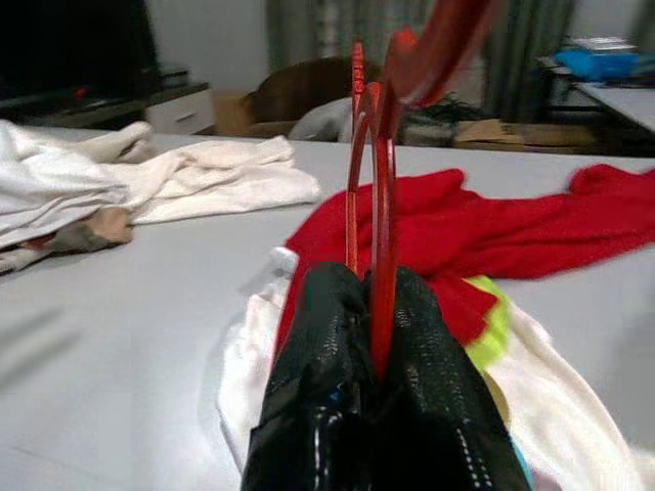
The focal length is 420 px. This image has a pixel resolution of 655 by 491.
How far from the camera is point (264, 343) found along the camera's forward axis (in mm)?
282

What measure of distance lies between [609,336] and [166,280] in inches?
14.57

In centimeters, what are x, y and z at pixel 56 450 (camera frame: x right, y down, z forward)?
(-15.7, 12.1, 23.8)

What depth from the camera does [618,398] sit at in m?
0.250

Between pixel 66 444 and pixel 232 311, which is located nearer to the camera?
pixel 66 444

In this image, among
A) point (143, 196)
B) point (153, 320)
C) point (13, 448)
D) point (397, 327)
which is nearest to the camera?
point (397, 327)

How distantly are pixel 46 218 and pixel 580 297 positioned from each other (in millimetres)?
519

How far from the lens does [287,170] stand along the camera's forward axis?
0.604 metres

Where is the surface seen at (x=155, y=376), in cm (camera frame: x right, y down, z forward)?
(-12.0, 9.3, 28.3)

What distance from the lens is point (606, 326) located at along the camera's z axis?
30.4 centimetres

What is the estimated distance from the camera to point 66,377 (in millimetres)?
287

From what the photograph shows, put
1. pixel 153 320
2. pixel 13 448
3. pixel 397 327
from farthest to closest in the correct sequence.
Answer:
pixel 153 320 → pixel 13 448 → pixel 397 327

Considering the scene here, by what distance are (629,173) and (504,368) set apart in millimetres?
411

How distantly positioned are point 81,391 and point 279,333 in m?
0.139

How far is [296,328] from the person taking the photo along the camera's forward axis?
0.225ft

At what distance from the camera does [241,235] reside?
0.465m

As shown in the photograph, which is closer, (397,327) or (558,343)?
(397,327)

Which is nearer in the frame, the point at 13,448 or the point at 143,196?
the point at 13,448

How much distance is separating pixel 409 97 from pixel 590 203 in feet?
1.583

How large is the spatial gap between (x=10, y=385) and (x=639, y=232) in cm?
55.3

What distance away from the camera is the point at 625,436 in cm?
22.6

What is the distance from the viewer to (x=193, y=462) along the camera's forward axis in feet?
0.742

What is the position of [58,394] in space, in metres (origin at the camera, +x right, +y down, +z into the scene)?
(-0.181, 0.102, 0.274)
